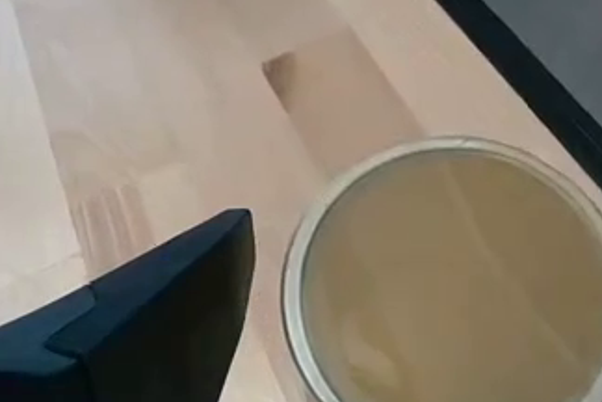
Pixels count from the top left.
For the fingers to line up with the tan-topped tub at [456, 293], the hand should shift 0.2 centimeters to the right.
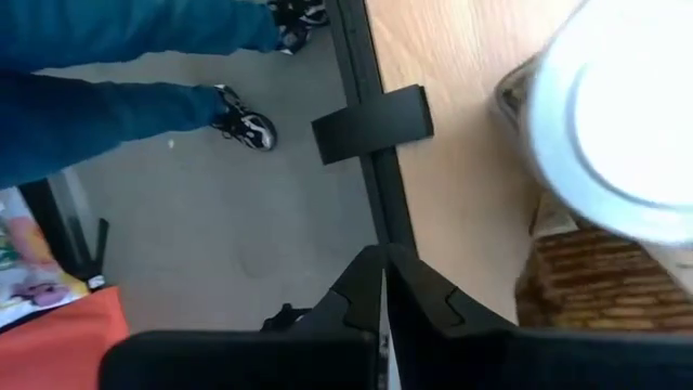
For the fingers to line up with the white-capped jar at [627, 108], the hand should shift 3.0 centimeters to the right.
